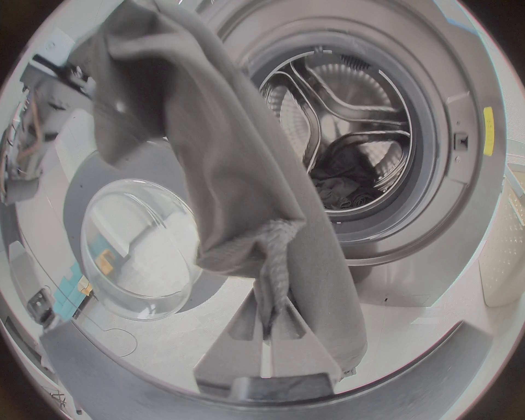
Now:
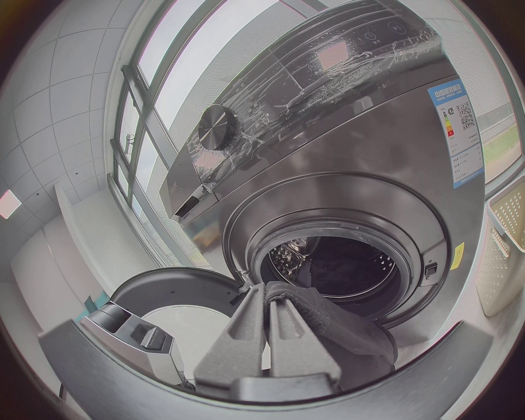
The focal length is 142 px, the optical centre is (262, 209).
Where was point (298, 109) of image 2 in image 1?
out of view
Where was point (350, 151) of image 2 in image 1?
out of view
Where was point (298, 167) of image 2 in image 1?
out of view
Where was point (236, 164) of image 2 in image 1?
out of view
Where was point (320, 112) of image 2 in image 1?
out of view
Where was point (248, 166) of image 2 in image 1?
out of view
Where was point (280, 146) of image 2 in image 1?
out of view
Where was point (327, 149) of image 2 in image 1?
out of view
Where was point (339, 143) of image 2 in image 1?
out of view
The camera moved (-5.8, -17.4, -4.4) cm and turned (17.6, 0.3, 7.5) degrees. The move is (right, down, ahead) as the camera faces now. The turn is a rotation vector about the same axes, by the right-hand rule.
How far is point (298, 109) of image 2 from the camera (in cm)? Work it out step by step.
In image 1: out of view, so can't triangulate
Estimated depth ≈ 11.6 cm
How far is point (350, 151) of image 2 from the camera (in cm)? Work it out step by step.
In image 1: out of view, so can't triangulate
Estimated depth ≈ 12.0 cm
